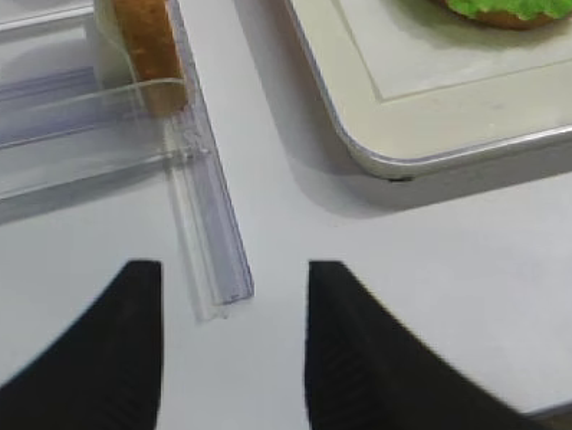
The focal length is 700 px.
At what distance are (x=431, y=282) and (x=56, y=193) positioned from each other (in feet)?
0.559

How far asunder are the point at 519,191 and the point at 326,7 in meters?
0.138

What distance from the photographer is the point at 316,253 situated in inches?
12.10

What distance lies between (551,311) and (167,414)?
157 mm

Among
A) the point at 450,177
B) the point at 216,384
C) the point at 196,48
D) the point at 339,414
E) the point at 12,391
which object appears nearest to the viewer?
the point at 12,391

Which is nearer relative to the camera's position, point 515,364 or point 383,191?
point 515,364

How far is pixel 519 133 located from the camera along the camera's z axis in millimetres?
337

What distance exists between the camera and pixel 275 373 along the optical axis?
282 mm

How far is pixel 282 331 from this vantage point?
0.290 m

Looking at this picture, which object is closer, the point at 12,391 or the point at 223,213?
the point at 12,391

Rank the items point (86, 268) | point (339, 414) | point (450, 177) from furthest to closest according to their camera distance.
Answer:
point (450, 177) → point (86, 268) → point (339, 414)

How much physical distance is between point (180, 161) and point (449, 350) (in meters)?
0.142

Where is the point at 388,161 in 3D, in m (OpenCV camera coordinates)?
(0.045, -0.023, 0.310)

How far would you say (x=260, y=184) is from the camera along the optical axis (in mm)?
323

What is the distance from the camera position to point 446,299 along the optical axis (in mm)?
299

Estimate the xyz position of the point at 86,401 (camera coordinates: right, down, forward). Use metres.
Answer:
(-0.021, 0.019, 0.075)

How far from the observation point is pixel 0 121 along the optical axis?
0.337 m

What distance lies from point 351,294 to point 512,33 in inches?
11.70

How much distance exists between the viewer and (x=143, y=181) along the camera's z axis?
0.322 metres

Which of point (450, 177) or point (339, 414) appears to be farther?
point (450, 177)

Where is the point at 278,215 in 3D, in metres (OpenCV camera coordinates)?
(-0.004, 0.000, 0.316)

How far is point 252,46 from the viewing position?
36.3 centimetres

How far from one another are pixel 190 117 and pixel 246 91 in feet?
0.104
